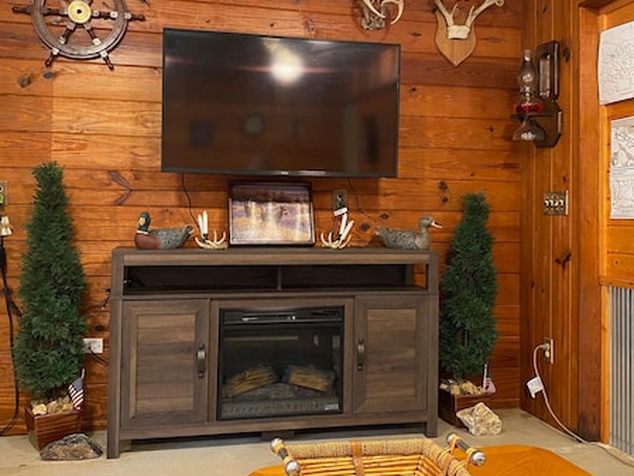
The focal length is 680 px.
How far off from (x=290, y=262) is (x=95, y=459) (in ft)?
3.90

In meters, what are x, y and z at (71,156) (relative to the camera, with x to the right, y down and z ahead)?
(-1.20, -0.40, 3.36)

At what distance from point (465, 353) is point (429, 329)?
30 cm

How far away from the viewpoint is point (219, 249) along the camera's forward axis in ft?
10.4

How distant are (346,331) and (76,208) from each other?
1445 mm

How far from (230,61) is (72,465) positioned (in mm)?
1926

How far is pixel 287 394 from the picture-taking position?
322 centimetres

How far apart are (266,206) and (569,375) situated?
5.66 feet

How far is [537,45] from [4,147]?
2.78 meters

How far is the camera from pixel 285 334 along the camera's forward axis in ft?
10.5

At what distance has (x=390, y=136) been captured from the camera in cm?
346

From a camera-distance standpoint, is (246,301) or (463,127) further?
(463,127)

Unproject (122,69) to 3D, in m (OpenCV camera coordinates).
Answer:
(-0.97, -0.84, 3.39)

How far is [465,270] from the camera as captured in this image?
350 centimetres

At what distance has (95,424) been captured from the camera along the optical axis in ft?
11.3

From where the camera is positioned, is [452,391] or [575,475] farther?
[452,391]

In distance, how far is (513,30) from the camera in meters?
3.81

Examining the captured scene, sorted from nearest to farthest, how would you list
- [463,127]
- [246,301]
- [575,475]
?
[575,475], [246,301], [463,127]

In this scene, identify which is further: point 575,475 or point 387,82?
point 387,82

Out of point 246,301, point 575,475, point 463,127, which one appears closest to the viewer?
point 575,475

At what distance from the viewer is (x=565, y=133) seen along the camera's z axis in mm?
3380

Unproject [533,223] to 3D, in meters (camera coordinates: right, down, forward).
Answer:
(1.18, -0.08, 3.70)

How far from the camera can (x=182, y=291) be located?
3.14m
